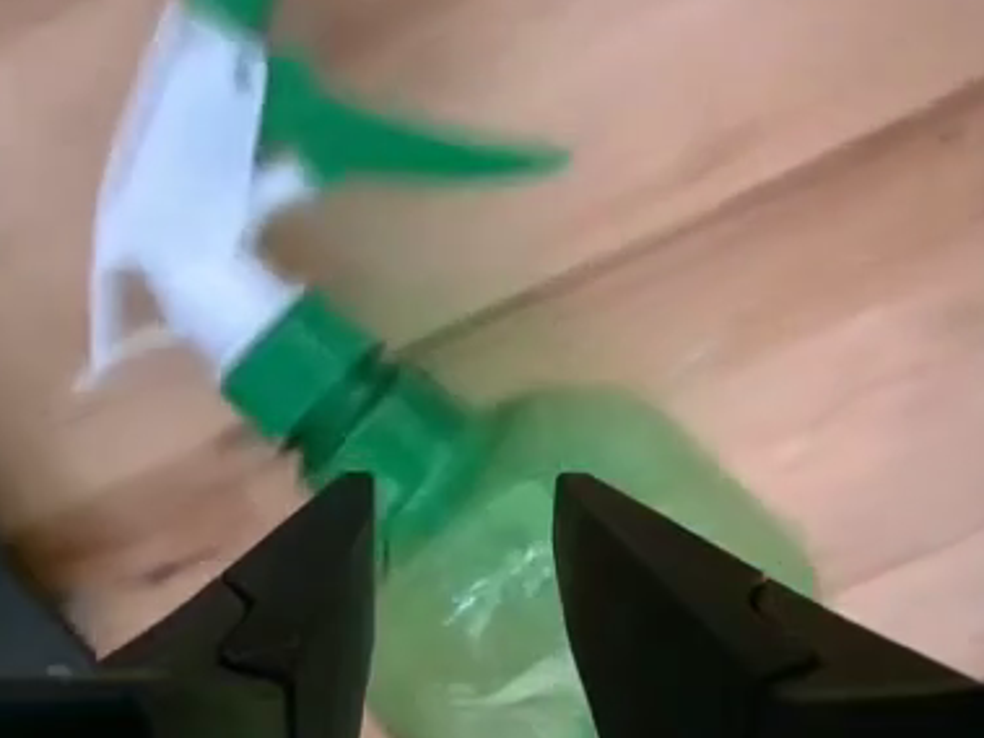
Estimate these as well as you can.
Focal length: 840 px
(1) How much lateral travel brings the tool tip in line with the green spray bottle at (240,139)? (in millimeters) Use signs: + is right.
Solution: -37
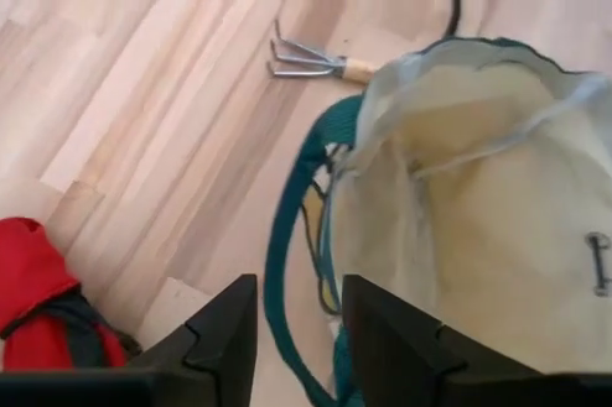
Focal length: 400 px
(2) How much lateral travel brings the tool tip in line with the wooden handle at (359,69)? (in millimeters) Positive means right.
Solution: 66
